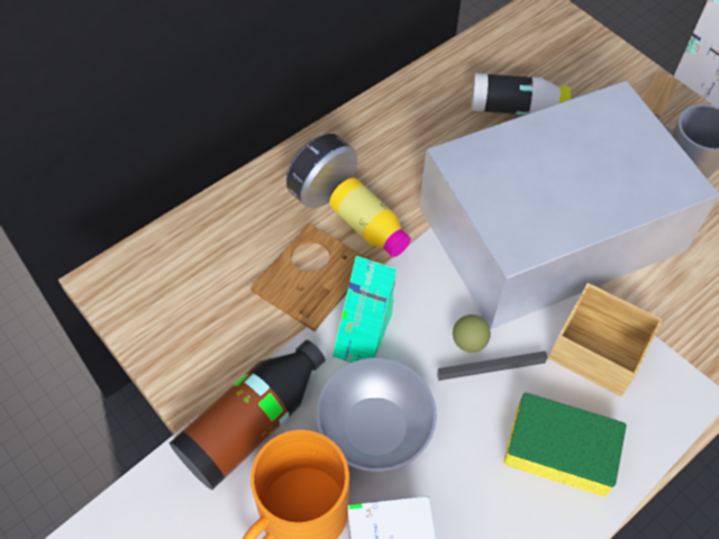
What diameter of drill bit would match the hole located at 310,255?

Approximately 4.4 cm.

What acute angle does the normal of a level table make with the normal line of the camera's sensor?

Approximately 32°.

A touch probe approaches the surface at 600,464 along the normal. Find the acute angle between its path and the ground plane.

Approximately 90°.

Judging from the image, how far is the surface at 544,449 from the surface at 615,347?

Approximately 16.1 cm.

